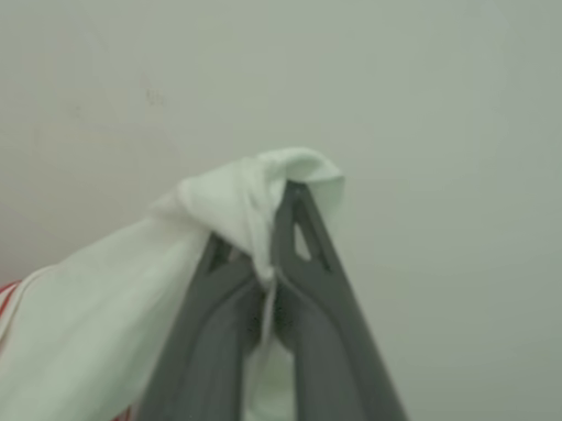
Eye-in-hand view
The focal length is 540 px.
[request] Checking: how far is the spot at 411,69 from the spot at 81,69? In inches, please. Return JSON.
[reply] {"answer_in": 7.1}
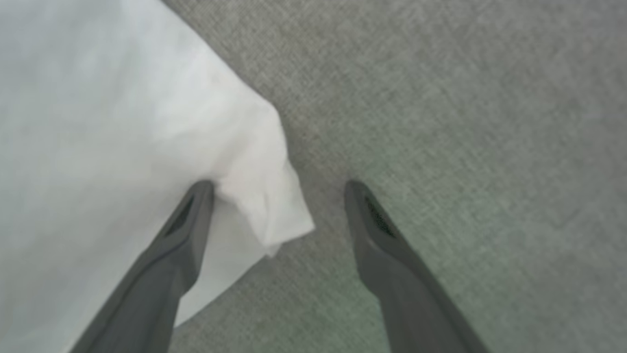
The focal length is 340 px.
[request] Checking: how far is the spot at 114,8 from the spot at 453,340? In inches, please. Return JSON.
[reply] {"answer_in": 4.0}
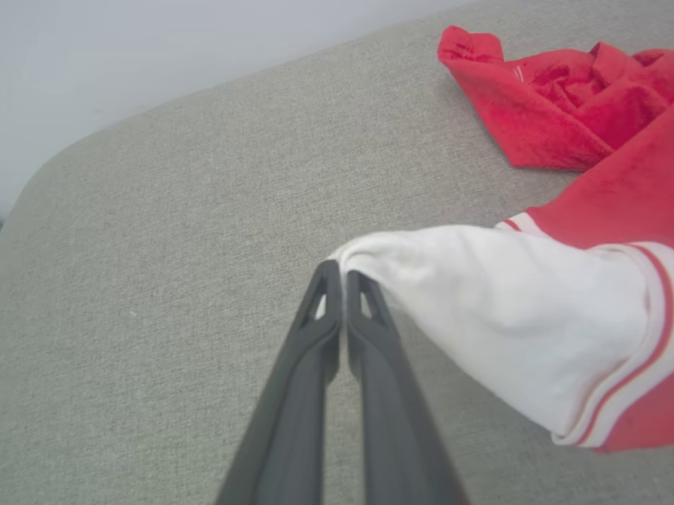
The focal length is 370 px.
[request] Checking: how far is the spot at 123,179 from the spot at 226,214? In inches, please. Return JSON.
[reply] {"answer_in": 5.4}
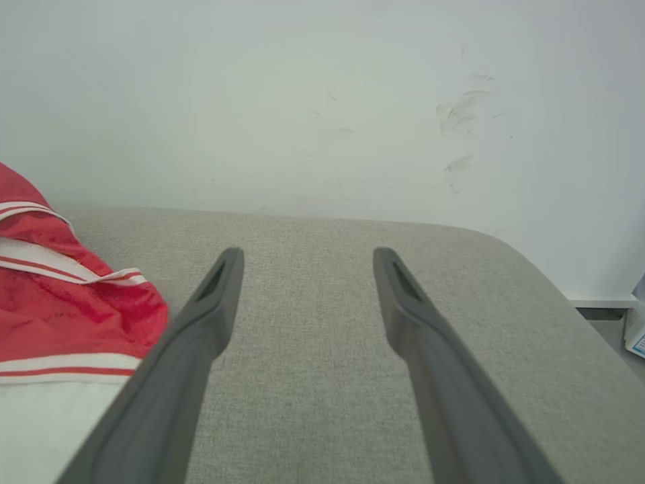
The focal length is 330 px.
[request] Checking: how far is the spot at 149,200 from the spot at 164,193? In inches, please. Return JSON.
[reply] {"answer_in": 1.3}
